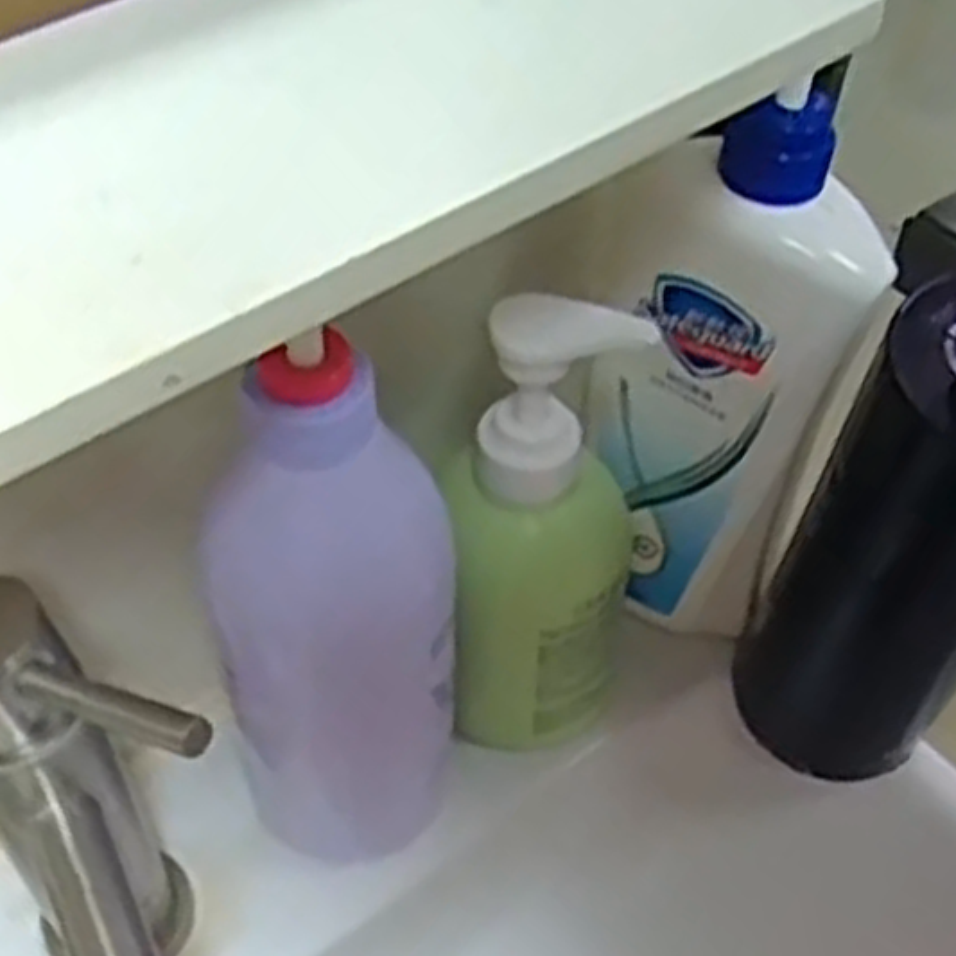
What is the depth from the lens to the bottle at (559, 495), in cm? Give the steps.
Opposite edges: (565, 297), (507, 751)
Real size across the view ~ 16.5 cm
Size in pixels = sqrt((565 - 507)**2 + (751 - 297)**2) = 458 px
Focal length ~ 1340 px
Depth = focal length * real size / size in pixels = 1340 * 16.5 / 458 = 48.3 cm
